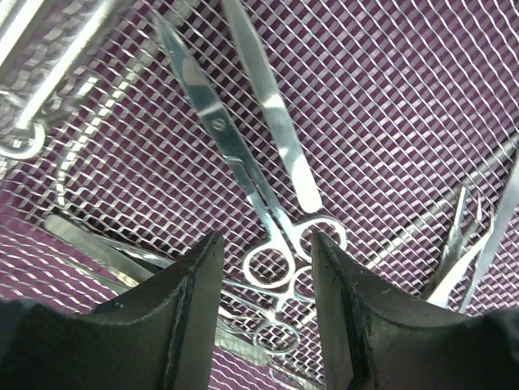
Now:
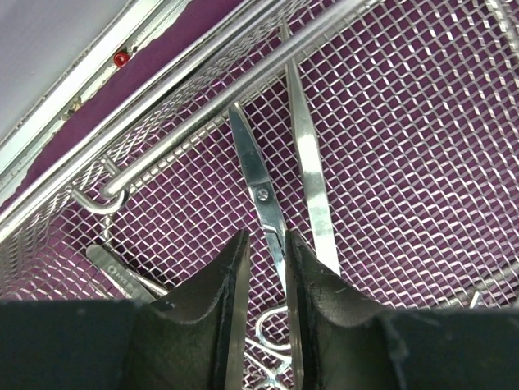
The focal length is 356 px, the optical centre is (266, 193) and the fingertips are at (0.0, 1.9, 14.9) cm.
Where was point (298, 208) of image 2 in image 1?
[260, 132]
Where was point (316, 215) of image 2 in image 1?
[279, 135]
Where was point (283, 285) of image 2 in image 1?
[263, 220]
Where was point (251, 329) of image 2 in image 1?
[239, 273]
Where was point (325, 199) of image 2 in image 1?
[285, 115]
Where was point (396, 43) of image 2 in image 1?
out of view
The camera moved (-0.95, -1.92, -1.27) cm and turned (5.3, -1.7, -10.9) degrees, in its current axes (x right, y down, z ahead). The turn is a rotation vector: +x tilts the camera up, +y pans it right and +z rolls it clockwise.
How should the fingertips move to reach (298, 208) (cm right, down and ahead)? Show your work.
In image 1: (260, 132)
Lens distortion: small
Corrected for the turn = (260, 132) rotated by (-5.3, 1.7, 10.9) degrees = (279, 166)
Parallax in y = 166 - 208 = -42 px
Pixels from centre = 166 - 193 = -27 px
Depth = (focal length × move down - pixels from centre × move ahead) / parallax = (356 × (-1.92) - (-27) × (-1.27)) / (-42) = (-683.52 - 34.29) / (-42) = -717.81 / (-42) = 17.1 cm
Right of the camera = (x - centre x) × depth / focal length = (298 - 266) × 17.1 / 356 = 1.5 cm
Down from the camera = (y - centre y) × depth / focal length = (208 - 193) × 17.1 / 356 = 0.7 cm
Offset = (right, down, depth) - fingertips = (1.5, 0.7, 17.1) - (0.0, 1.9, 14.9) = (1.5, -1.2, 2.2) cm
Between the fingers? no
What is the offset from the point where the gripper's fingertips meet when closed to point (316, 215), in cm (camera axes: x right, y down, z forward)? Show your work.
In image 1: (279, 135)
Lens distortion: small
Corrected for the turn = (279, 135) rotated by (-5.3, 1.7, 10.9) degrees = (297, 173)
Parallax in y = 173 - 215 = -42 px
Pixels from centre = 173 - 193 = -20 px
Depth = (focal length × move down - pixels from centre × move ahead) / parallax = (356 × (-1.92) - (-20) × (-1.27)) / (-42) = (-683.52 - 25.4) / (-42) = -708.92 / (-42) = 16.9 cm
Right of the camera = (x - centre x) × depth / focal length = (316 - 266) × 16.9 / 356 = 2.4 cm
Down from the camera = (y - centre y) × depth / focal length = (215 - 193) × 16.9 / 356 = 1.0 cm
Offset = (right, down, depth) - fingertips = (2.4, 1.0, 16.9) - (0.0, 1.9, 14.9) = (2.4, -0.9, 2.0) cm
Between the fingers? no
